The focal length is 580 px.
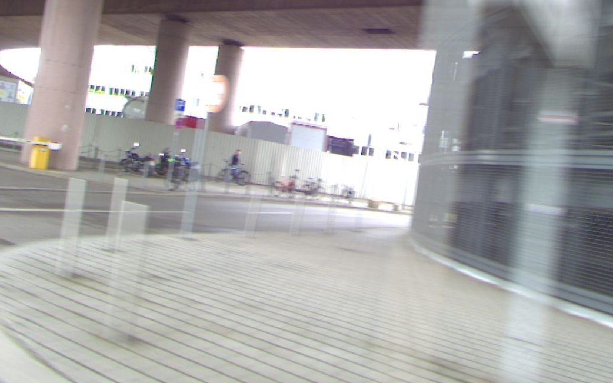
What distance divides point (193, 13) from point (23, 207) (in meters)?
22.8

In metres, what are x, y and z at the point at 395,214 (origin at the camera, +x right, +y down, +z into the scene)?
(4.95, 1.21, 32.48)

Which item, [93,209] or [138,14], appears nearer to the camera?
[93,209]

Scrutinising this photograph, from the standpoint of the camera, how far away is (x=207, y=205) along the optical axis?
769 inches

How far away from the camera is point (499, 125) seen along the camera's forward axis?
34.5ft

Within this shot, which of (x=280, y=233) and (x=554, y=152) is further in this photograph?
(x=280, y=233)

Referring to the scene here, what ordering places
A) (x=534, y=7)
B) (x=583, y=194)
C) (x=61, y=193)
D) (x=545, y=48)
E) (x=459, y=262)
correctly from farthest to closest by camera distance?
(x=61, y=193) → (x=459, y=262) → (x=583, y=194) → (x=545, y=48) → (x=534, y=7)

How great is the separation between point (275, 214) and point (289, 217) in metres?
0.67

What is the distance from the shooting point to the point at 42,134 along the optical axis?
71.9 ft

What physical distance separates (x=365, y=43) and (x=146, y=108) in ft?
46.1

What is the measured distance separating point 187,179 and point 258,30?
13.9 meters

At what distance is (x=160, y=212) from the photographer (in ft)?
50.4

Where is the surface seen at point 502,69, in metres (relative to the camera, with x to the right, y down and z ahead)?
(3.56, -2.14, 10.35)

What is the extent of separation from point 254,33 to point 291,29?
344cm

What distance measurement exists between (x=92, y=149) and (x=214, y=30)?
998cm

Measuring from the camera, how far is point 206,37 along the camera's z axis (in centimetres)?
3809

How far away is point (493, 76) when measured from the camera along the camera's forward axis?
12227mm

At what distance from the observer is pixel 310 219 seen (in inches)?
831

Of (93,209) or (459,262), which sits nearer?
(459,262)

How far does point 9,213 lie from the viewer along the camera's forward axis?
1092 cm

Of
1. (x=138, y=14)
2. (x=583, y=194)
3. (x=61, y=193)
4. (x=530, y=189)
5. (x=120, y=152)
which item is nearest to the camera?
(x=583, y=194)

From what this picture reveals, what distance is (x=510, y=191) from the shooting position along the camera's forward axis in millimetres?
10174

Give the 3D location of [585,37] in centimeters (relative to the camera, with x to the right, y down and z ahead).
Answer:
(191, -102, 387)
